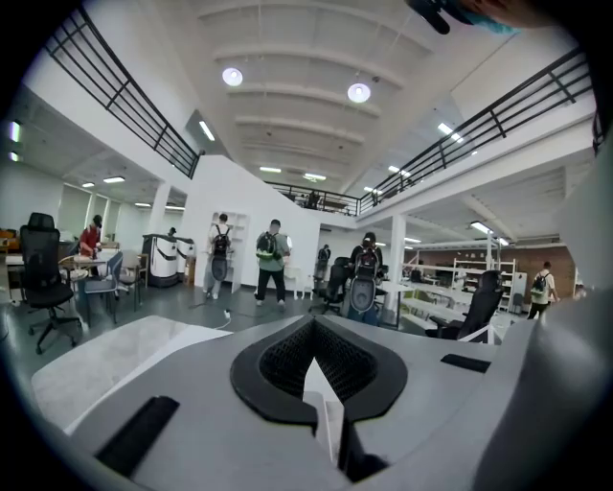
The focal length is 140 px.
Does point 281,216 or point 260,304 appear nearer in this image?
point 260,304

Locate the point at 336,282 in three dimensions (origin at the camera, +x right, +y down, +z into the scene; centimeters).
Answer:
(45.0, 64.9, 242.1)

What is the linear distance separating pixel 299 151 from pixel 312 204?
2.78 meters

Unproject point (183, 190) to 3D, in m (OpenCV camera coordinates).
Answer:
(-3.451, -1.478, 3.056)

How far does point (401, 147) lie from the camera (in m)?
4.60

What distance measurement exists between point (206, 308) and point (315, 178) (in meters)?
7.90

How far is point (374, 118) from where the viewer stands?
3.89 m

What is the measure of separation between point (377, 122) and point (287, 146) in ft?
12.60

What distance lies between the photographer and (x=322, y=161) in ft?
21.74

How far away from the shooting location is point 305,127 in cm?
452.0

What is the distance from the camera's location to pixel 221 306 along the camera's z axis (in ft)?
7.02

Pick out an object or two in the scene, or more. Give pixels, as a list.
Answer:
- black railing [114, 85]

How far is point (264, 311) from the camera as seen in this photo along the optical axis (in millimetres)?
2347

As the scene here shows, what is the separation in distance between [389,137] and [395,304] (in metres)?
4.78

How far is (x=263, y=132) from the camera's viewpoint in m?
5.02

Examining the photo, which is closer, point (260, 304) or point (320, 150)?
point (260, 304)

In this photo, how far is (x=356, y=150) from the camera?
5496 millimetres

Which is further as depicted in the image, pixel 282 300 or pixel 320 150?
pixel 320 150
